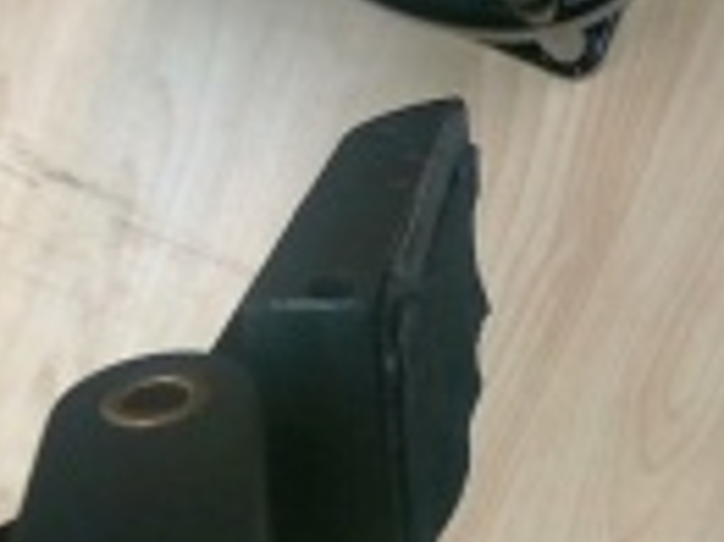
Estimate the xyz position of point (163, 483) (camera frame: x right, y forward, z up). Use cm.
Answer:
(-1.1, 7.3, -1.2)

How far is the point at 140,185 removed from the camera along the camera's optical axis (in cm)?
47.6

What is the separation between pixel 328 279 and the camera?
8.7cm

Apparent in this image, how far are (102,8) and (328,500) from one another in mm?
416

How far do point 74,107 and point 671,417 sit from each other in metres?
0.251

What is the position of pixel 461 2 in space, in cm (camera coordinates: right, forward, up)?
(2.7, 32.5, 7.3)

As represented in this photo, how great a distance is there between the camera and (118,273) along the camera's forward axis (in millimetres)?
480

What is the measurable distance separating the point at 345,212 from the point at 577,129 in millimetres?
349

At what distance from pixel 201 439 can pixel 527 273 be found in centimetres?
37.0

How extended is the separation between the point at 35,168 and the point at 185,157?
0.189ft

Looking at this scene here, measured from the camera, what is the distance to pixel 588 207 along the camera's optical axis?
432 millimetres

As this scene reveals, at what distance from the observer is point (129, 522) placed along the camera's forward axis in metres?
0.070

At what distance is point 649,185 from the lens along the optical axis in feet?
1.397

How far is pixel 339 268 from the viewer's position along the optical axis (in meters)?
0.087

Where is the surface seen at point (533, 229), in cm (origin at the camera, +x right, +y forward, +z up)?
(6.3, 43.8, 1.5)

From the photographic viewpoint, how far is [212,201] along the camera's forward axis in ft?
1.539

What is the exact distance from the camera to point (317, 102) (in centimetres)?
45.7

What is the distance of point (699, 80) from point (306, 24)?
0.147m
